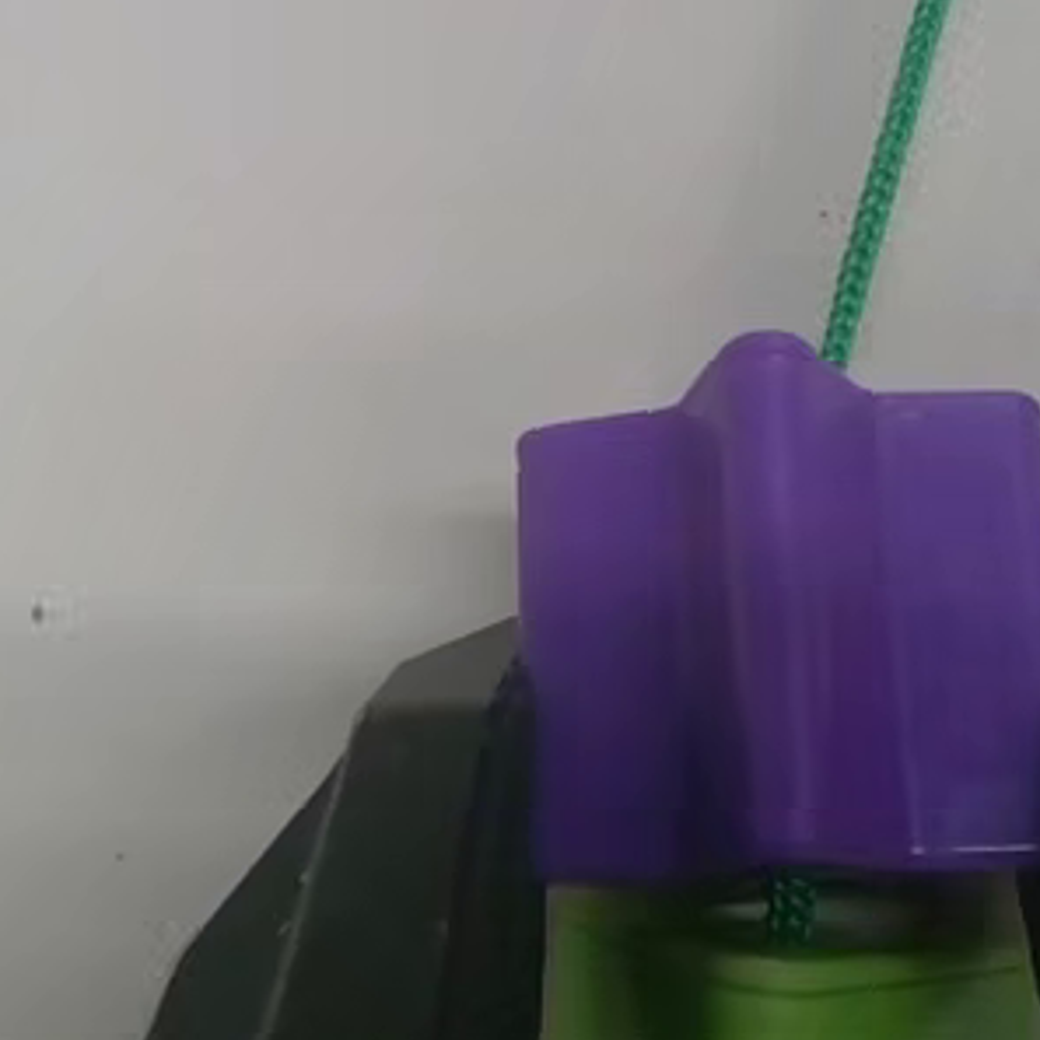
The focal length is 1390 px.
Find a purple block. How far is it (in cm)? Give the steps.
Position in the image: (793, 590)
Edge pixels: (778, 337), (803, 865)
Apparent size = √((803 − 778)² + (865 − 337)²) = 529 px
True size ≈ 3.1 cm
Distance from the camera = focal length × true size ÷ apparent size = 1390 × 3.1 ÷ 529 = 8.1 cm
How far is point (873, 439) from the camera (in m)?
0.082
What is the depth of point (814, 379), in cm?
8.2
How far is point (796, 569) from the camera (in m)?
0.078
